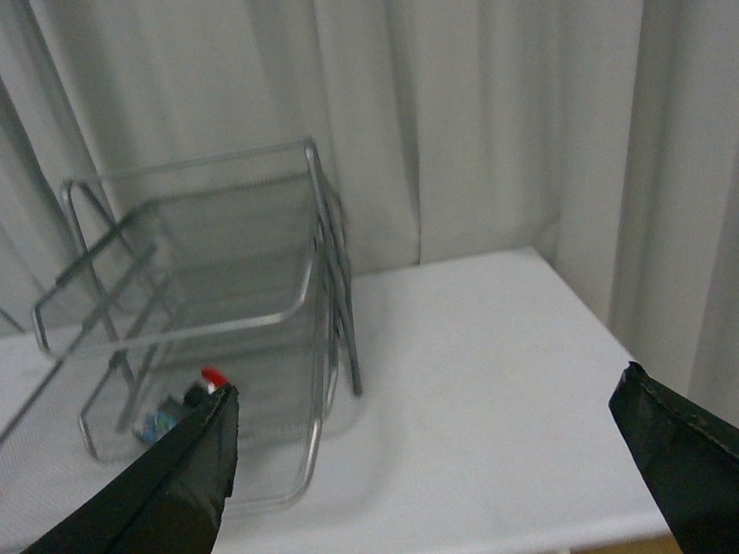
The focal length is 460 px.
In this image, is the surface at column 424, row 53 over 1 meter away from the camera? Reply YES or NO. NO
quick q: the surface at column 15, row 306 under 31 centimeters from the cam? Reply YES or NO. NO
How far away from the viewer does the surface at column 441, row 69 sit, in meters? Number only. 0.575
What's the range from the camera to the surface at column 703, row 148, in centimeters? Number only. 57.6
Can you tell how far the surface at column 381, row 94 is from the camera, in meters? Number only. 0.591
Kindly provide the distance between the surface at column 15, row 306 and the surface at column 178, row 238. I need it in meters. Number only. 0.311
